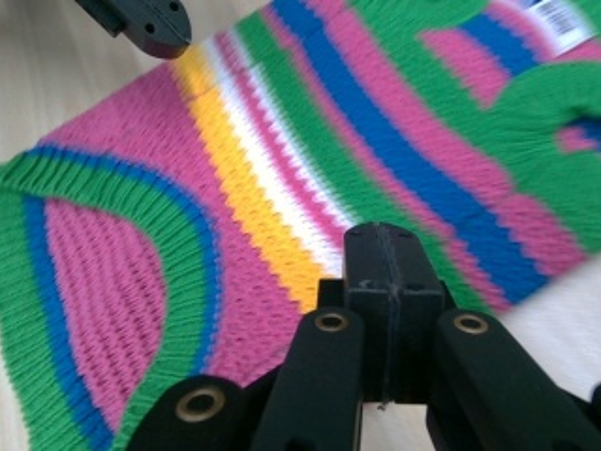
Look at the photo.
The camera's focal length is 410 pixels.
How much is the distance from the spot at (x=517, y=149) to the spot at (x=231, y=247), in m?
0.111 m.
what's the real distance the spot at (x=27, y=279) to the spot at (x=600, y=252)
In m, please.
0.214 m.
i need the depth for the spot at (x=600, y=252)
In m, please.
0.124 m.
What is the true 3D distance from the spot at (x=431, y=19) to the spot at (x=10, y=254), in m?
0.203 m.
distance camera the spot at (x=590, y=181)
In m, please.
0.131 m.
Give me the range from the camera to the spot at (x=431, y=19). In m, please.
0.168 m.
